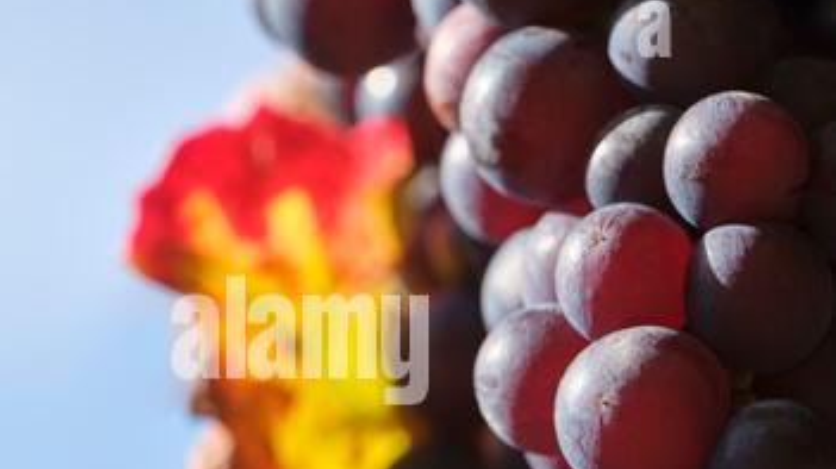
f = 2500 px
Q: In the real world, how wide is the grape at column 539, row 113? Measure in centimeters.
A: I'd say 1.6 cm.
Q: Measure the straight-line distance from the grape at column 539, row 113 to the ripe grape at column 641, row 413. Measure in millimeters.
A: It comes to 33 mm.
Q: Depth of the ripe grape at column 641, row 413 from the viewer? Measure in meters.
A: Depth: 0.212 m.
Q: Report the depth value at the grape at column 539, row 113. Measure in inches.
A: Roughly 9.0 in.
